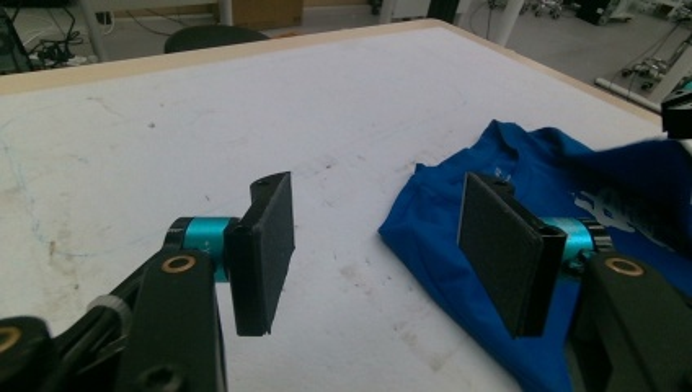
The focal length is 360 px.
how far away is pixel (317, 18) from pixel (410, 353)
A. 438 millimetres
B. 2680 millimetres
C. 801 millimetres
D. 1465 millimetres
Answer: B
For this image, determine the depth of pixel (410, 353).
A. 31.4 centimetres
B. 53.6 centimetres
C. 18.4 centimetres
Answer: C
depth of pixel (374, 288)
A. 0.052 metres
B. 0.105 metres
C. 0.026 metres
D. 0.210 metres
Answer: D
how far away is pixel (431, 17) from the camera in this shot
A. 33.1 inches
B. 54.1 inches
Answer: B
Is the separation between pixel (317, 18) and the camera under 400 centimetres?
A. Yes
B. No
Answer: A
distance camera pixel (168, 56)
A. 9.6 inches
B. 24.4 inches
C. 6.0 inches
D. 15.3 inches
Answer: D
